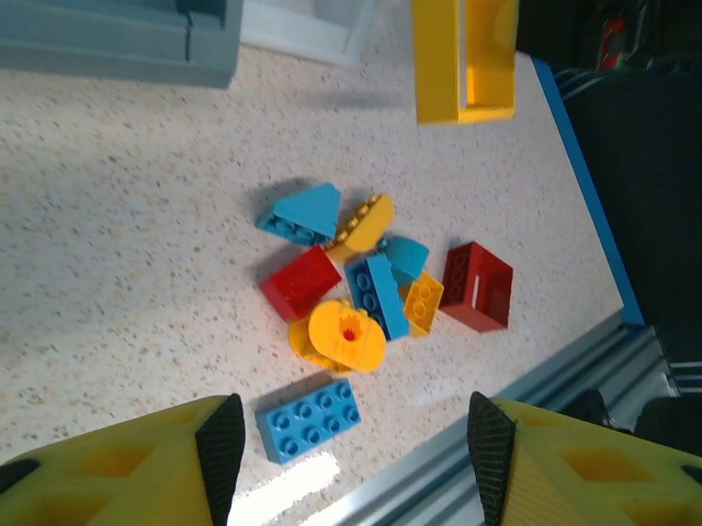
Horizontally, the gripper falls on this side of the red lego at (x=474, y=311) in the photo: left
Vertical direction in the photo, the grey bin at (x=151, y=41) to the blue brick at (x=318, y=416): down.
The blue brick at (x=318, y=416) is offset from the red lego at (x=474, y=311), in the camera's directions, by 5.0 inches left, 2.2 inches down and 3.7 inches back.
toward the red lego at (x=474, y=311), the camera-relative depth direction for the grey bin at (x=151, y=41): farther
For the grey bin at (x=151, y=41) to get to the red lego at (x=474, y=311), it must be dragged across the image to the right.
